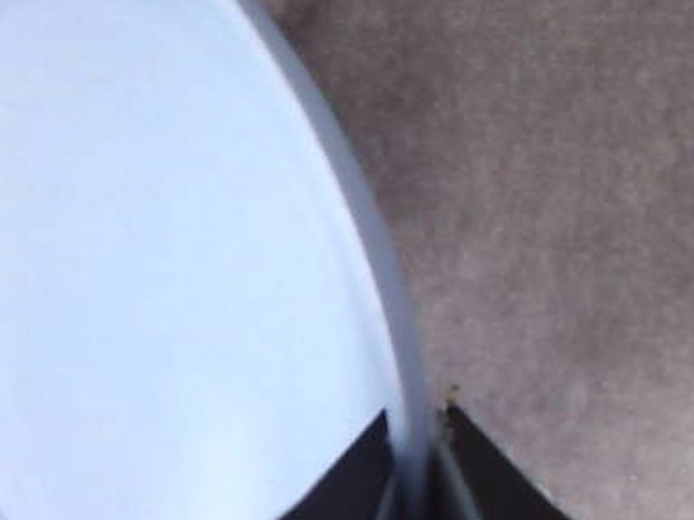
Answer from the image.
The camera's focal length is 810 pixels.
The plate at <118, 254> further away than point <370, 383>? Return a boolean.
True
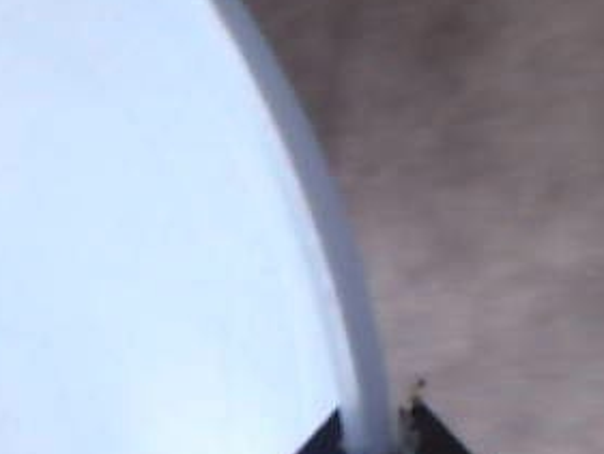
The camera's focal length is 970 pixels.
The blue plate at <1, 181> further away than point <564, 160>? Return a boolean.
False
